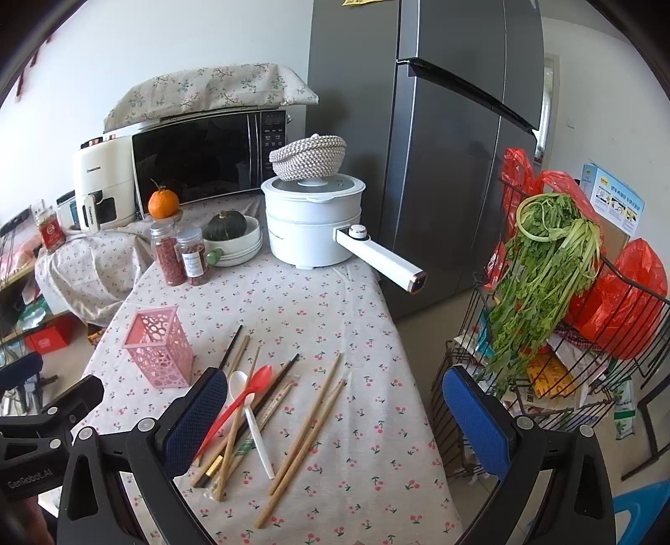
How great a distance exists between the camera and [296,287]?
536 mm

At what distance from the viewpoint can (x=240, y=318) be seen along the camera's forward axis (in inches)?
17.82

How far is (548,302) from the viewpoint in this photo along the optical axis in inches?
6.74

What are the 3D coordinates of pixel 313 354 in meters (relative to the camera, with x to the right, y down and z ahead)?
(-0.038, 0.093, 0.399)

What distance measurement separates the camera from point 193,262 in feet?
1.579

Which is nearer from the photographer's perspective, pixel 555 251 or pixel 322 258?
pixel 555 251

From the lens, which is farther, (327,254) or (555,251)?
(327,254)

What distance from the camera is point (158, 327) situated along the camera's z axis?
0.324 metres

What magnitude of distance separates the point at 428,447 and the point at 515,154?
16.97 inches

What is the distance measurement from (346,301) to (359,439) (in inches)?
10.97

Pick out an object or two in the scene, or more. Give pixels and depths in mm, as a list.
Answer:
- red spoon (259, 380): 326 mm
- fridge (423, 126): 481 mm

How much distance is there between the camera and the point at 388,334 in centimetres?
44.1

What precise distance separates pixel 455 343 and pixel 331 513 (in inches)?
17.23

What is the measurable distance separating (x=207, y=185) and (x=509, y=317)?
75.2cm

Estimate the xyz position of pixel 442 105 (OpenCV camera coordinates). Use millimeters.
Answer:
(255, -460, 462)

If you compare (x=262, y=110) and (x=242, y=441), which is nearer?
(x=242, y=441)

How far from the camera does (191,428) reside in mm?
73

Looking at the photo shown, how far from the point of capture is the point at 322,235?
52.5 centimetres
